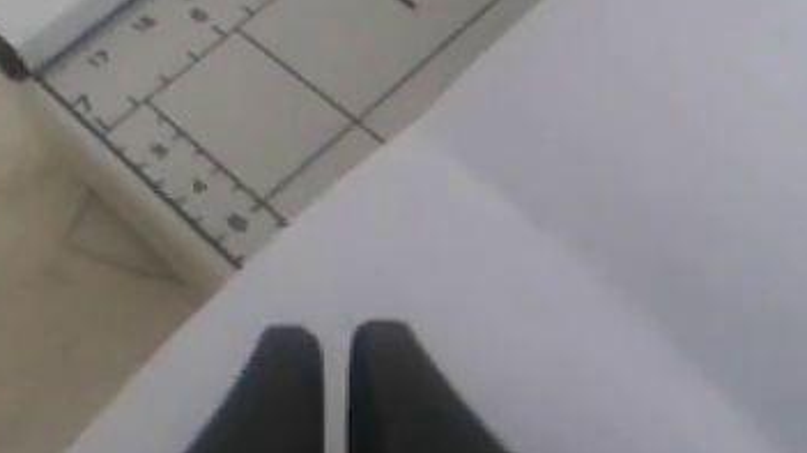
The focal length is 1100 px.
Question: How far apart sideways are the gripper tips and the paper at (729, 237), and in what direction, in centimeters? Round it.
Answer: Right 6 cm

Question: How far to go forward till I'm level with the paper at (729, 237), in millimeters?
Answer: 35 mm

